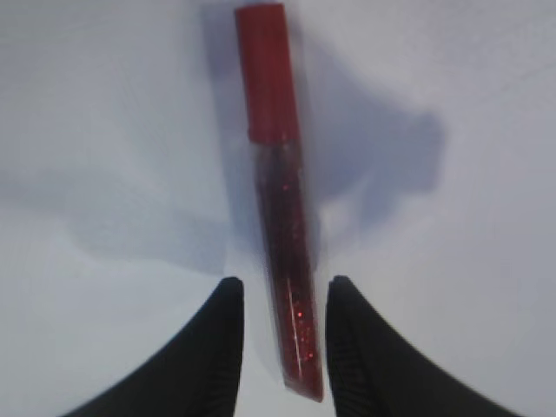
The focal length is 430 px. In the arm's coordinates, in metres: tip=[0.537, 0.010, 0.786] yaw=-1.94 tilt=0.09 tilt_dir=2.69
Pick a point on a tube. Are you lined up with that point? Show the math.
Tube: at (275, 199)
Spot straight below the gripper: (286, 275)
Gap right in the picture ≈ -0.003 m
Gap up in the picture ≈ 0.025 m
Picture right, in the arm's axes = (cos(yaw), sin(yaw)) = (cos(-1.94), sin(-1.94)) = (-0.361, -0.933)
Picture up, in the arm's axes = (-sin(yaw), cos(yaw)) = (0.933, -0.361)
Move = gap right × picture right + gap up × picture up = -0.003 × (-0.361, -0.933) + 0.025 × (0.933, -0.361) = (0.024, -0.006) m
New position = tip + move = (0.537, 0.010) + (0.024, -0.006) = (0.561, 0.004) m
Distance to move = √(0.024² + (-0.006)²) = 0.025 m
Lined up (within 0.02 m)? 0.025 ≥ 0.02, so no
